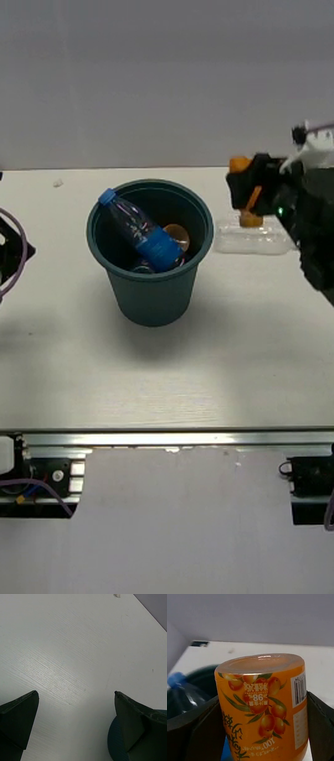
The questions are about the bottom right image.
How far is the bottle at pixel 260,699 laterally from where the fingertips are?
0.2 centimetres to the left

